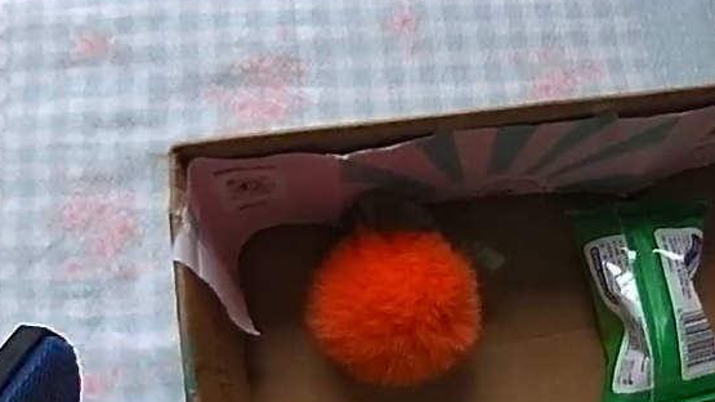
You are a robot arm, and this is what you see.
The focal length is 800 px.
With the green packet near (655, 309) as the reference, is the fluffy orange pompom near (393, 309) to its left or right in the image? left
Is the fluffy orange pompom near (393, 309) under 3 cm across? no
